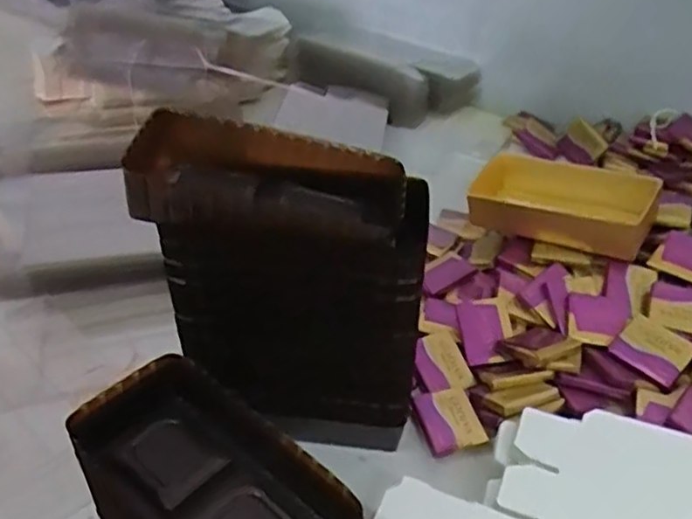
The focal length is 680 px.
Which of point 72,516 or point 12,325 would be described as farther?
point 12,325

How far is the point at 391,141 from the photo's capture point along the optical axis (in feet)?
2.130

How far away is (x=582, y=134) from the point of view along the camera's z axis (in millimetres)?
593

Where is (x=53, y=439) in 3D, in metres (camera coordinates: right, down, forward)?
(-0.157, 0.097, 0.365)

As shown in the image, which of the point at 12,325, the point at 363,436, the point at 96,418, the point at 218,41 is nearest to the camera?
the point at 96,418

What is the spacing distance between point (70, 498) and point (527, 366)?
25.5cm

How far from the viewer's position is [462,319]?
1.375 feet

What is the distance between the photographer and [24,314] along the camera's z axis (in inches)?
17.45

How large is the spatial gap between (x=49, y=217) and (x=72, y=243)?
2.3 cm

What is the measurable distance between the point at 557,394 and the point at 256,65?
40.2cm

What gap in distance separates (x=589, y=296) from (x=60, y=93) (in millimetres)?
501

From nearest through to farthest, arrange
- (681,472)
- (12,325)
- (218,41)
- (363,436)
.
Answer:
(681,472)
(363,436)
(12,325)
(218,41)

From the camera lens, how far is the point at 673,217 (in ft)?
1.545

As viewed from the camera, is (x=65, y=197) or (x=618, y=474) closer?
(x=618, y=474)

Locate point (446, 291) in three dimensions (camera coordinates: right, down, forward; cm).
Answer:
(6.7, 2.1, 44.9)

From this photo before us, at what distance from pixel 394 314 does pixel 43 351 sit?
237 mm

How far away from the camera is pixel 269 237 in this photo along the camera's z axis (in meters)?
0.280

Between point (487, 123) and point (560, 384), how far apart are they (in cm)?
32.2

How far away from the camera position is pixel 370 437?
364 millimetres

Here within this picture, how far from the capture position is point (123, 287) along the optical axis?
0.458 metres

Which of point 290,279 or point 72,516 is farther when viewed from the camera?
point 72,516

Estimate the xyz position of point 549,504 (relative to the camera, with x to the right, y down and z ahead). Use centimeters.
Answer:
(9.3, 11.2, 30.9)

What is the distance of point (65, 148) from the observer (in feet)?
1.668
